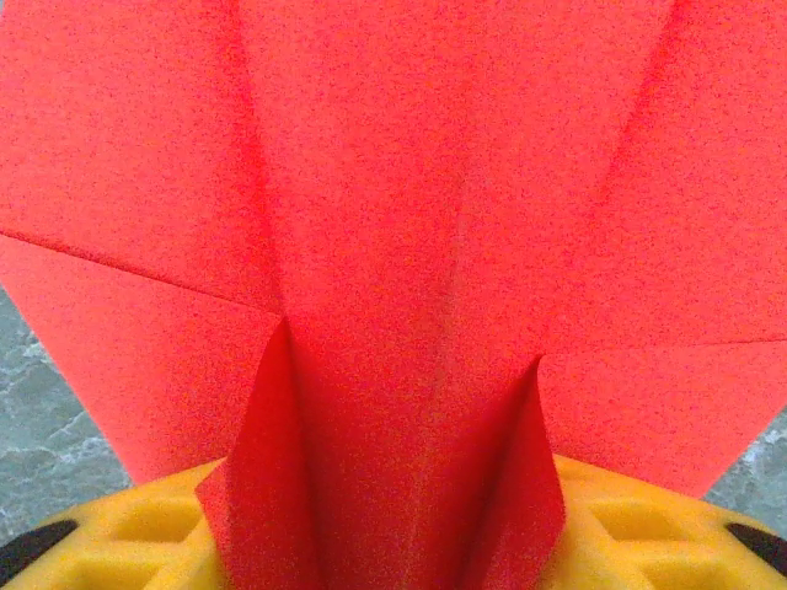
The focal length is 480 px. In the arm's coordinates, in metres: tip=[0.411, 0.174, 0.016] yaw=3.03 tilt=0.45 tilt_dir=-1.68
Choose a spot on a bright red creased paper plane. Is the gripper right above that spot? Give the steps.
Bright red creased paper plane: at (406, 221)
Going straight down, the gripper lands at: (400, 471)
Error right in the image ~ 0.001 m
Error up in the image ~ 0.045 m
Image right, in the arm's axes = (cos(yaw), sin(yaw)) = (cos(3.03), sin(3.03)) = (-0.994, 0.111)
Image up, in the arm's axes = (-sin(yaw), cos(yaw)) = (-0.111, -0.994)
Move = error right * image right + error up * image up = 0.001 * (-0.994, 0.111) + 0.045 * (-0.111, -0.994) = (-0.006, -0.045) m
Goal = tip + move = (0.411, 0.174) + (-0.006, -0.045) = (0.405, 0.129) m
Distance to move = sqrt((-0.006)**2 + (-0.045)**2) = 0.045 m
Lined up (within 0.02 m)? 0.045 >= 0.02, so no
